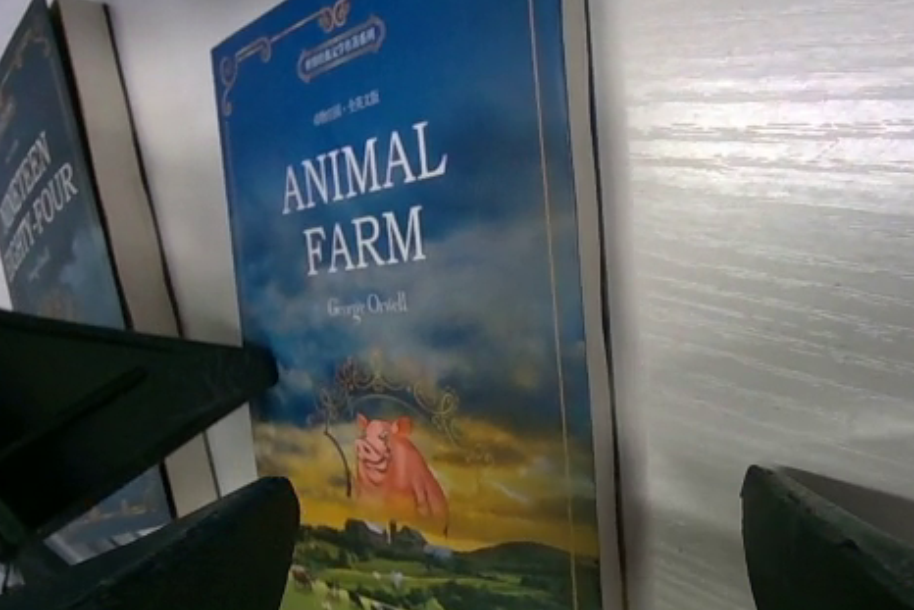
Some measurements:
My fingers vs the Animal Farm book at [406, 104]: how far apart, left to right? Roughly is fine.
Left 3 cm
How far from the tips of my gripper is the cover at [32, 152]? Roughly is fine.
29 cm
